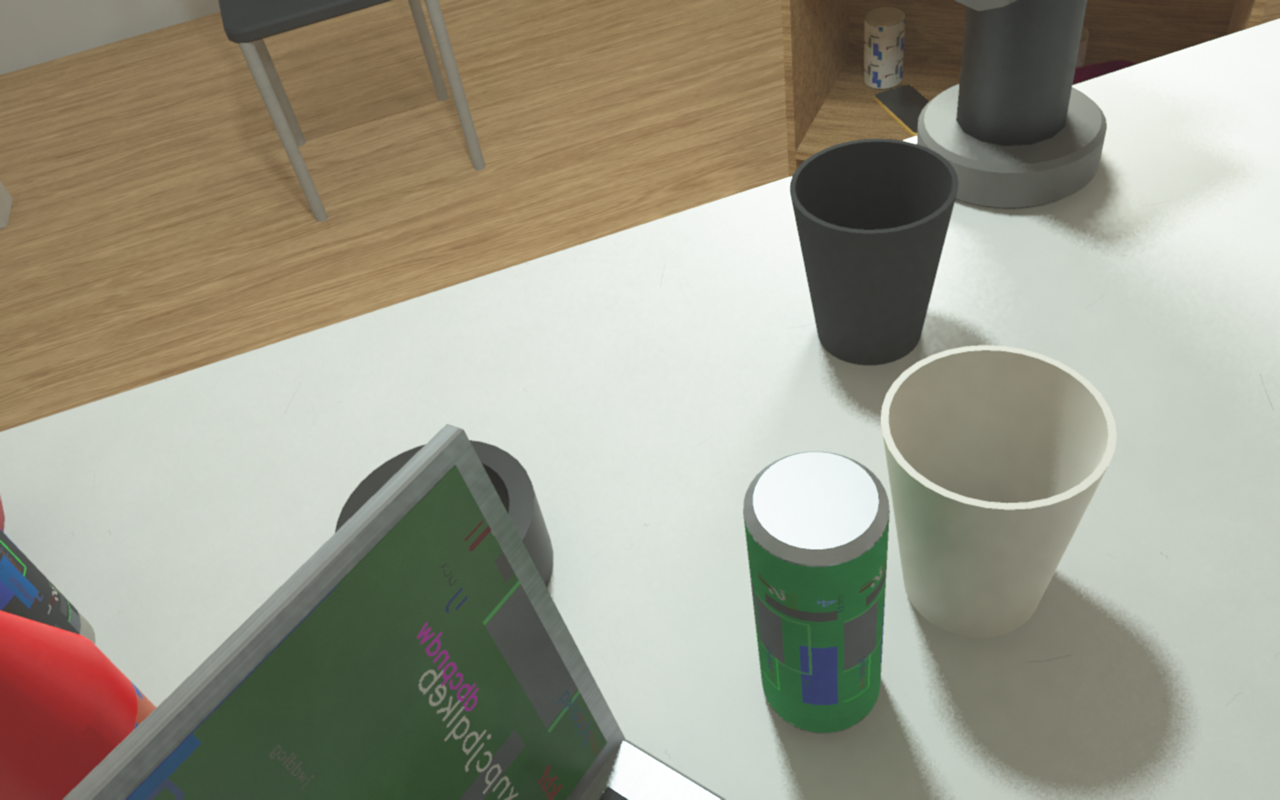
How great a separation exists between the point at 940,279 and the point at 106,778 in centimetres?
53.6

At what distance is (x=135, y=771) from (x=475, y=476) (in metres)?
0.130

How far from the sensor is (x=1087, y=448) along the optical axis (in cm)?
42.6

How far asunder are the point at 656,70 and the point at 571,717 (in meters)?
2.402

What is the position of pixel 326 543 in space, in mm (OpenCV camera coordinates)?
(-95, 43, 310)

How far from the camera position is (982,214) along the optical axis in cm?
69.0

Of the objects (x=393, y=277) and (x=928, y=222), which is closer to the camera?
(x=928, y=222)

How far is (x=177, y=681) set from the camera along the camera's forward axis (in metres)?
0.517

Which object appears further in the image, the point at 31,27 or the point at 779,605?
the point at 31,27

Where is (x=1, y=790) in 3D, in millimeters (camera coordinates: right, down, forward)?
(-207, 127, 333)

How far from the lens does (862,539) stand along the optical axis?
359 mm

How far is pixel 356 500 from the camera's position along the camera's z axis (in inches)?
20.53

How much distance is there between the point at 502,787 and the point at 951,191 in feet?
1.201

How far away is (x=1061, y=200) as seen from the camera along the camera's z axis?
689 mm

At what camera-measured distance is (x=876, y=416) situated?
1.891 ft

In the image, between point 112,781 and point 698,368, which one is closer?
point 112,781

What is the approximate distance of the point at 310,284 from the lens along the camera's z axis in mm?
2168
